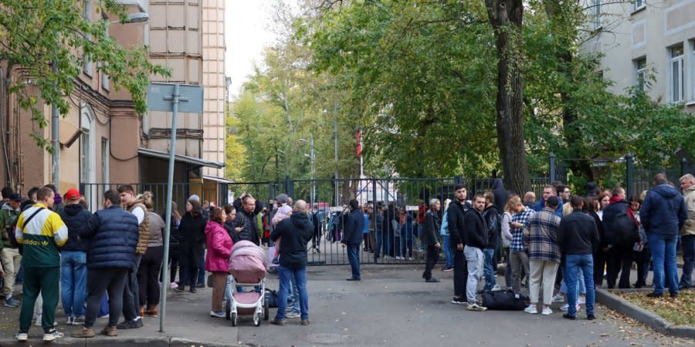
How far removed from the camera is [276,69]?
4369cm

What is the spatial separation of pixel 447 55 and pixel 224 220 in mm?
12103

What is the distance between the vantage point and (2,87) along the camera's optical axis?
58.2ft

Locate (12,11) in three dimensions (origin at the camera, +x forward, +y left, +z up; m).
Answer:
(14.79, 5.77, 2.80)

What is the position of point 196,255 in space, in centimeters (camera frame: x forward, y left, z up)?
(1600, 281, -153)

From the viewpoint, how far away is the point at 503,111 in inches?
742

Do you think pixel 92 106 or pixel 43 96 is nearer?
pixel 43 96

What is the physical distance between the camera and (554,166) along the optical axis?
2022cm

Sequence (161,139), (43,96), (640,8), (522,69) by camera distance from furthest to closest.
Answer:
(161,139) > (640,8) > (522,69) > (43,96)

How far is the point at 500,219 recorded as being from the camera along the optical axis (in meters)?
15.1

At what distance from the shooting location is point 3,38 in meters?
17.8

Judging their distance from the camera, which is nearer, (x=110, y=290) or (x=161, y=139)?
(x=110, y=290)

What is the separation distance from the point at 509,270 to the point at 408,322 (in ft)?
10.9

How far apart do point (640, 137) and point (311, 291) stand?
1254cm

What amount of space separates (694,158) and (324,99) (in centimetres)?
2007

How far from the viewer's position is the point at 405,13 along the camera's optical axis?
786 inches

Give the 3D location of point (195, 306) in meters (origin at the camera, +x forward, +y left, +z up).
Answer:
(14.23, 2.51, -2.21)

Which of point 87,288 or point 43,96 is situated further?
point 43,96

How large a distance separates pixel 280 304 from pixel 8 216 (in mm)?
4765

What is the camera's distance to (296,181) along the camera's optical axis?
20328mm

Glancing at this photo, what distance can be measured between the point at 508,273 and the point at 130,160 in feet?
50.2

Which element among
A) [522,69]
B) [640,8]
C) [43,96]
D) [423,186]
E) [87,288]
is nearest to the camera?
[87,288]

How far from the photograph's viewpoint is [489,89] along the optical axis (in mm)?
23703
